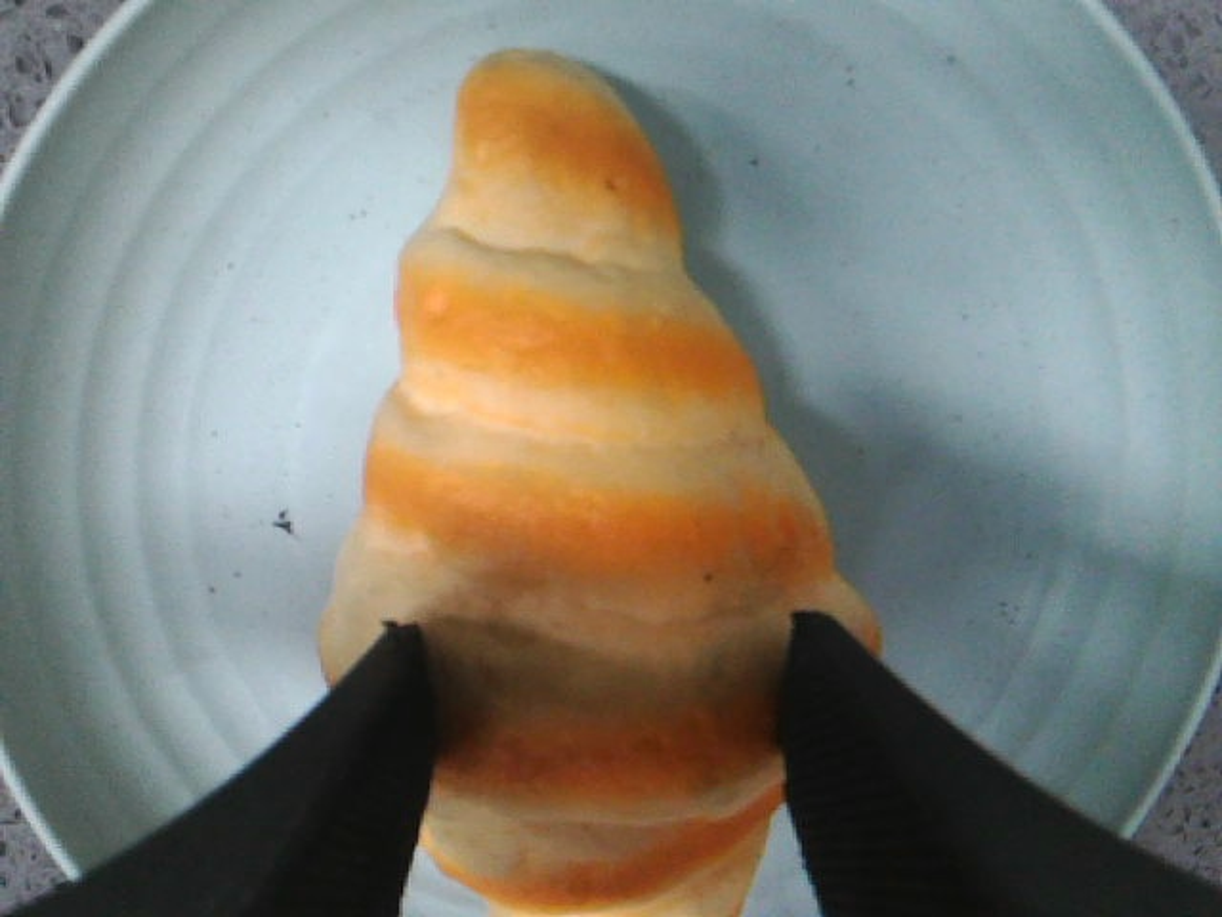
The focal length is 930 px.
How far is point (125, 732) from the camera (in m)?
0.148
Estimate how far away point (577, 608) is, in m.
0.120
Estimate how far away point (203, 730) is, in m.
0.155
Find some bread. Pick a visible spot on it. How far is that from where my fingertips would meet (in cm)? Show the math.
Where the fingertips would meet: at (624, 692), depth ≈ 11.7 cm
Bread: at (596, 526), depth ≈ 12.1 cm
Ahead = object depth - fingertip depth = 12.1 - 11.7 = 0.4 cm
Right of the fingertips ≈ -0.4 cm
Down from the fingertips ≈ -2.0 cm
Total distance = √(ahead² + right² + down²) = √(0.4² + (-0.4)² + (-2.0)²) = 2.1 cm
